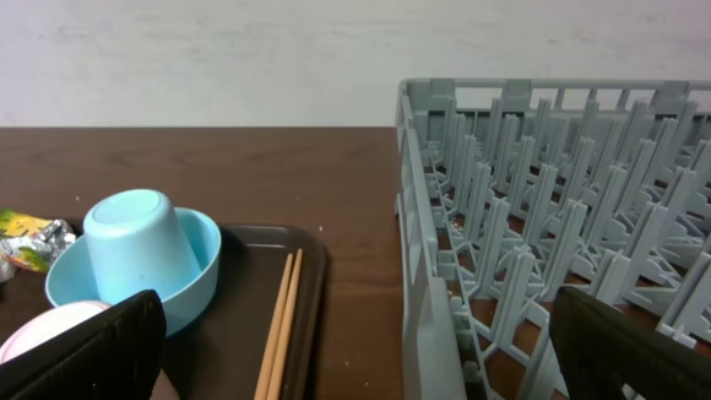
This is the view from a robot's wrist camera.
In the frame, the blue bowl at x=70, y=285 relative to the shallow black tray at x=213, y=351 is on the left.
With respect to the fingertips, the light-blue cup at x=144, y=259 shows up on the left side of the frame.
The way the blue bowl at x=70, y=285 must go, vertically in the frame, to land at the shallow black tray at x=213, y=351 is down.
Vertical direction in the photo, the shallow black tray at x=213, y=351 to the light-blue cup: up.
